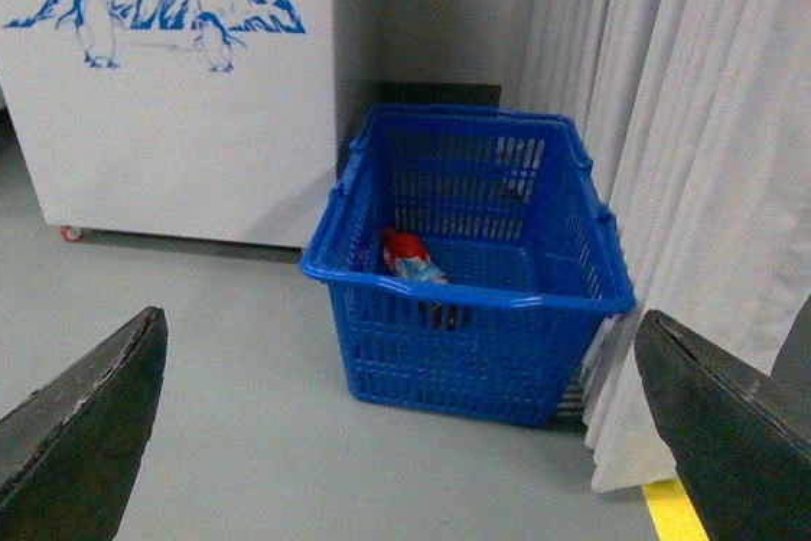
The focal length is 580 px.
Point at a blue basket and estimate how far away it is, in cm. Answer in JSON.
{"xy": [472, 332], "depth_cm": 63.3}
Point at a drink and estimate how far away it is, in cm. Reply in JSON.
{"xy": [410, 260], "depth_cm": 88.1}
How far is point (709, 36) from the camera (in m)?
0.45
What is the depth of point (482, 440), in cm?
70.5
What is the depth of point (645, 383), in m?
0.10
